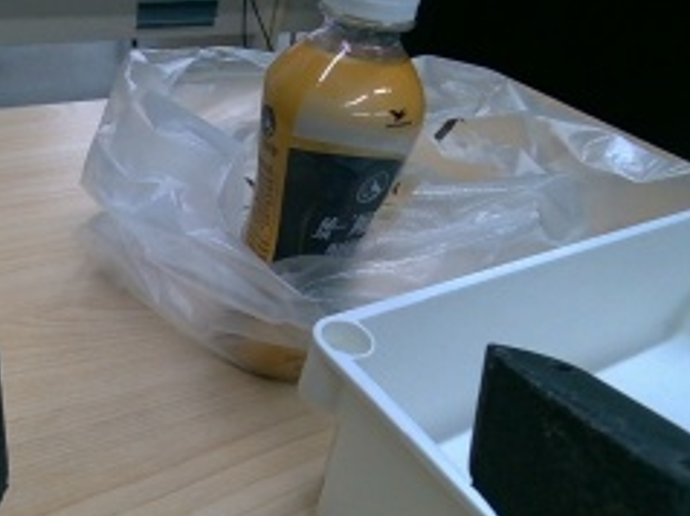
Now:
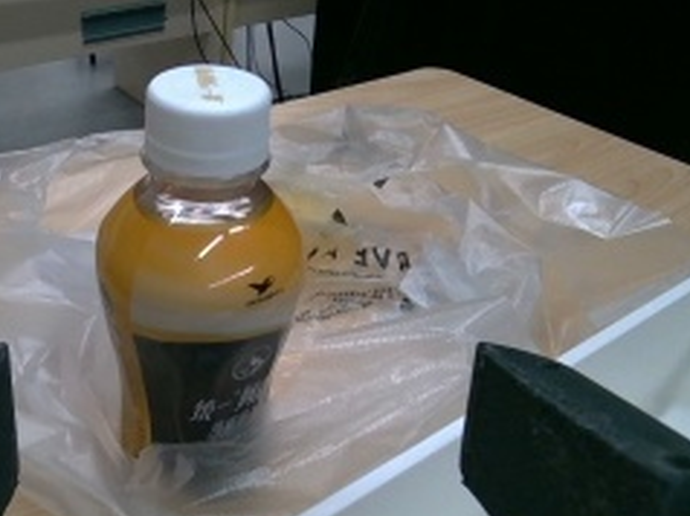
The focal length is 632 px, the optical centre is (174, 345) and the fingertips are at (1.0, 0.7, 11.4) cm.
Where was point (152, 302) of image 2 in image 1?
[314, 116]
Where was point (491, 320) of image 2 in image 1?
[556, 187]
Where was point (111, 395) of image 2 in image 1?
[239, 227]
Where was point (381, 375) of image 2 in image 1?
[468, 217]
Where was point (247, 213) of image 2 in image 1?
[394, 59]
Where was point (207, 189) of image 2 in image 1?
[371, 31]
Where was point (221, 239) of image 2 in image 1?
[375, 72]
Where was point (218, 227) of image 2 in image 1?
[374, 63]
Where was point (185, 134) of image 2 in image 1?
out of view
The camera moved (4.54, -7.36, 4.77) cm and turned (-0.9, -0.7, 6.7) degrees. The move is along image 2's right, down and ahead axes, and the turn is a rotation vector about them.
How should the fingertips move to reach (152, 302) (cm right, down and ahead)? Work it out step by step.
Match in image 1: (314, 116)
Lens distortion: small
Without the rotation = (314, 116) rotated by (0.9, 0.7, -6.7) degrees = (294, 89)
Shift in y = 89 - 302 = -213 px
Pixels from centre = 89 - 345 = -256 px
Depth = (focal length × move down - pixels from centre × move ahead) / shift = (632 × (-7.36) - (-256) × 4.77) / (-213) = (-4651.52 - (-1221.12)) / (-213) = -3430.4 / (-213) = 16.1 cm
Right of the camera = (x - centre x) × depth / focal length = (152 - 174) × 16.1 / 632 = -0.6 cm
Down from the camera = (y - centre y) × depth / focal length = (302 - 345) × 16.1 / 632 = -1.1 cm
From the fingertips = (right, down, depth) - fingertips = (-0.6, -1.1, 16.1) - (1.0, 0.7, 11.4) = (-1.6, -1.8, 4.7) cm
Would closing now pinch that exact spot? no
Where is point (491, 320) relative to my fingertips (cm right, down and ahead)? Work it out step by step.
Match in image 1: (556, 187)
Lens distortion: small
Without the rotation = (556, 187) rotated by (0.9, 0.7, -6.7) degrees = (546, 131)
Shift in y = 131 - 320 = -189 px
Pixels from centre = 131 - 345 = -214 px
Depth = (focal length × move down - pixels from centre × move ahead) / shift = (632 × (-7.36) - (-214) × 4.77) / (-189) = (-4651.52 - (-1020.78)) / (-189) = -3630.74 / (-189) = 19.2 cm
Right of the camera = (x - centre x) × depth / focal length = (491 - 174) × 19.2 / 632 = 9.6 cm
Down from the camera = (y - centre y) × depth / focal length = (320 - 345) × 19.2 / 632 = -0.8 cm
From the fingertips = (right, down, depth) - fingertips = (9.6, -0.8, 19.2) - (1.0, 0.7, 11.4) = (8.6, -1.5, 7.8) cm
Would closing now pinch that exact spot? no
